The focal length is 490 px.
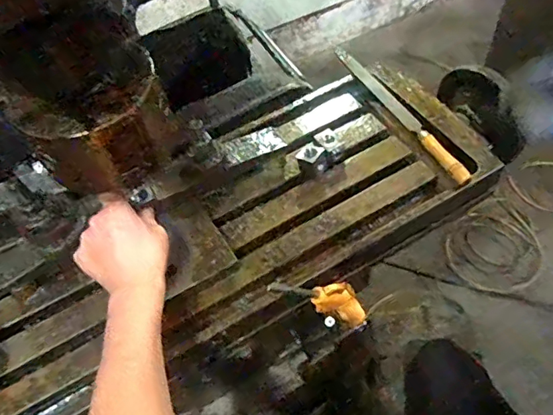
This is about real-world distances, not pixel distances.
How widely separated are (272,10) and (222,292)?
5.287 ft

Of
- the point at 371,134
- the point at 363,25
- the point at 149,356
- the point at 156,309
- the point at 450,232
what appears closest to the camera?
the point at 149,356

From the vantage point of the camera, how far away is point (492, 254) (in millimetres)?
1457

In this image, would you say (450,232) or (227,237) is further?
(450,232)

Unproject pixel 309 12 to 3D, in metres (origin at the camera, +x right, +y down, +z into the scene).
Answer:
(0.134, -0.779, 1.971)

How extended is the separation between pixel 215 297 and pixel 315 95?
0.315 m

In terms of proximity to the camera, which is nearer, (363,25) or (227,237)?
(227,237)

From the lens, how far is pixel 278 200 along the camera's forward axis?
0.584 metres

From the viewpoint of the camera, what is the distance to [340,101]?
680 mm

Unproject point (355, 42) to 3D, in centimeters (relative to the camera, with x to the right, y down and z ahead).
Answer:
(34.3, -71.3, 213.7)

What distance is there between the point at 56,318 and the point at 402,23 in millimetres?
2091

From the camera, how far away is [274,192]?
1.925 ft

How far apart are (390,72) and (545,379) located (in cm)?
102.8

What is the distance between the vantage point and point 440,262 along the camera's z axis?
145.6cm

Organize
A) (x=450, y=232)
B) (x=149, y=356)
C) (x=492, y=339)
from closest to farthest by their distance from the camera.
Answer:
(x=149, y=356) < (x=492, y=339) < (x=450, y=232)

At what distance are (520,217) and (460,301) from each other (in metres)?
0.323

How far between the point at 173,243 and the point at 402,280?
1030mm

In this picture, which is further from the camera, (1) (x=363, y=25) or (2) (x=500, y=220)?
(1) (x=363, y=25)

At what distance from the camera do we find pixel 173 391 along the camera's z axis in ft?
2.006

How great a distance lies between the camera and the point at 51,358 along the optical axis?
0.500 m

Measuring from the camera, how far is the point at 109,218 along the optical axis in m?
0.455

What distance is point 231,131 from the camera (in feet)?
2.095

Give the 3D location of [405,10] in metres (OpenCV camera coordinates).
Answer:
(0.565, -0.865, 2.165)
